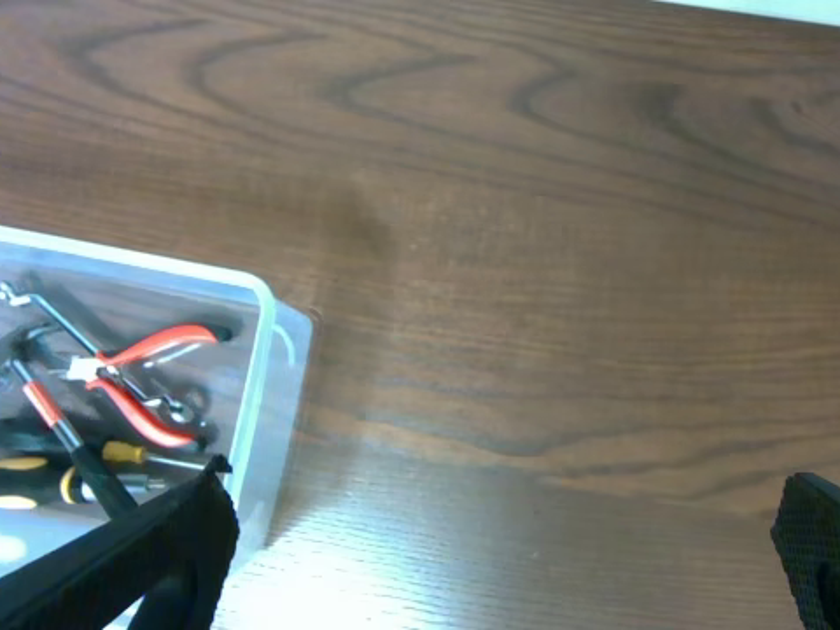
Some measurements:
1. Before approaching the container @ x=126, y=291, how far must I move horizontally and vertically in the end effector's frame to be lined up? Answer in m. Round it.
Shift 0.26 m to the left and 0.08 m down.
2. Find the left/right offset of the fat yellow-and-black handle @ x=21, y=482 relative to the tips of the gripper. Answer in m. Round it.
Maybe 0.30 m to the left.
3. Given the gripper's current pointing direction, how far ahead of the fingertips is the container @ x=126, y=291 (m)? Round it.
0.29 m in the pointing direction.
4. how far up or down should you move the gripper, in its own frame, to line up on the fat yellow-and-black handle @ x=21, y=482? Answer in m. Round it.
Go 0.17 m down.
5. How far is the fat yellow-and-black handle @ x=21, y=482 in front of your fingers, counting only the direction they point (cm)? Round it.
The fat yellow-and-black handle @ x=21, y=482: 20 cm.
